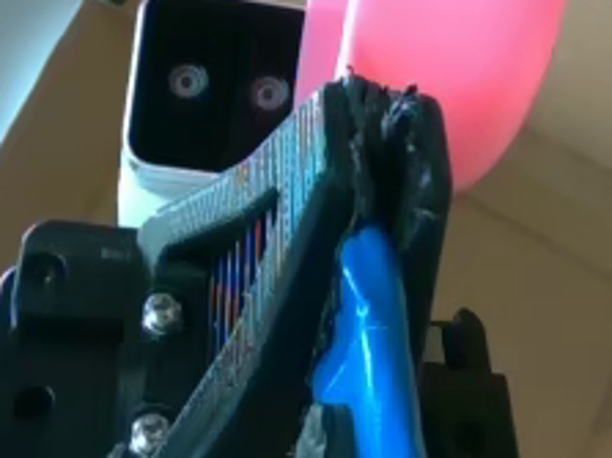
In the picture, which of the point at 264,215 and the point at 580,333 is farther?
the point at 580,333

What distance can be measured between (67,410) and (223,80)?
0.079 meters

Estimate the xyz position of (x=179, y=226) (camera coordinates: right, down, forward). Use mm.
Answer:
(-20, -1, 140)

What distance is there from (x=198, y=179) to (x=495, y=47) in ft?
0.276

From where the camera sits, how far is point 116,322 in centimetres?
16.2

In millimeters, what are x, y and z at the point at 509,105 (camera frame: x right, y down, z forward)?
(30, -18, 130)

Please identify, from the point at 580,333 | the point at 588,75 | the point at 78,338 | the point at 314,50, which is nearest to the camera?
the point at 78,338

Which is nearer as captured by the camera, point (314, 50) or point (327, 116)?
point (327, 116)

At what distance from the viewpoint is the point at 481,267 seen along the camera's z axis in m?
1.007

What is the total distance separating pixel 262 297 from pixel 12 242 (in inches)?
37.36

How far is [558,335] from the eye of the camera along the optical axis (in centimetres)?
99.3

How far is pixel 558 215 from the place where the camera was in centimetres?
102.0

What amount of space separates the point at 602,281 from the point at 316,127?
0.968 meters

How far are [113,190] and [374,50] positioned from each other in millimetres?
920

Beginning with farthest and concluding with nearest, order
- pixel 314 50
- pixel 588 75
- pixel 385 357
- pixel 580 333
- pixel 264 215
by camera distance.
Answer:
pixel 580 333 → pixel 588 75 → pixel 314 50 → pixel 264 215 → pixel 385 357

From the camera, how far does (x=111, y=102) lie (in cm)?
103.3

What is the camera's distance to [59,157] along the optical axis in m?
1.017

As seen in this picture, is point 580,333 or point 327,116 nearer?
point 327,116

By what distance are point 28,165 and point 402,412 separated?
990mm

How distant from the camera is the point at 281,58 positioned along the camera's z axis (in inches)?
7.88

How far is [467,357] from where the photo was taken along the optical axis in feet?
0.607

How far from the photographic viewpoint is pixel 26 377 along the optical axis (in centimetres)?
16.1

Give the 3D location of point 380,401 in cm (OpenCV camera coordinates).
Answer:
(0.7, 1.6, 8.6)
